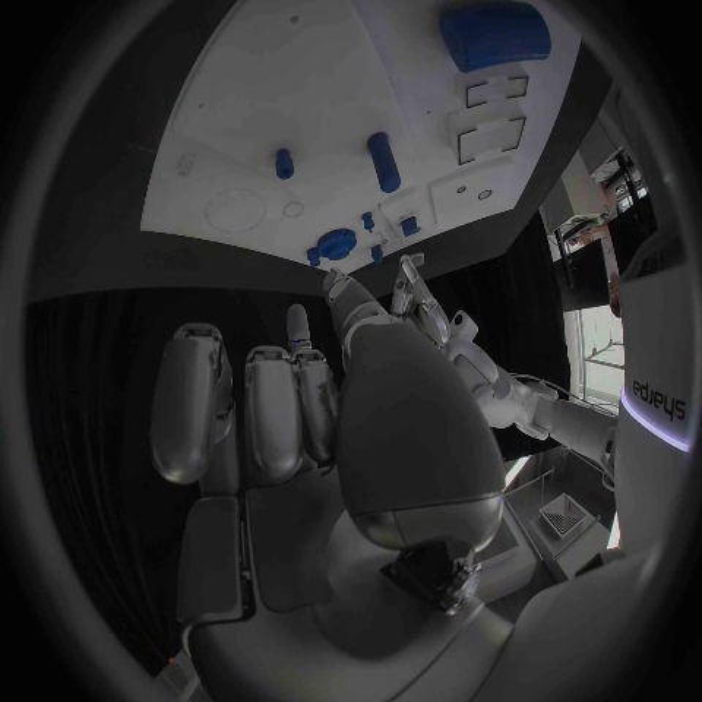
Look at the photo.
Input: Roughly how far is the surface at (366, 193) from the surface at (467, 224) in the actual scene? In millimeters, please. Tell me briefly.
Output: Around 245 mm, point to point.
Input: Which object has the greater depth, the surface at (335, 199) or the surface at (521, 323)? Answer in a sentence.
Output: The surface at (521, 323) is deeper.
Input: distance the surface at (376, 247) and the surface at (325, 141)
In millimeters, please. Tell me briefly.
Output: Around 238 mm.
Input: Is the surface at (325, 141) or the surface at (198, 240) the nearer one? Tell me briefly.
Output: The surface at (325, 141), I think.
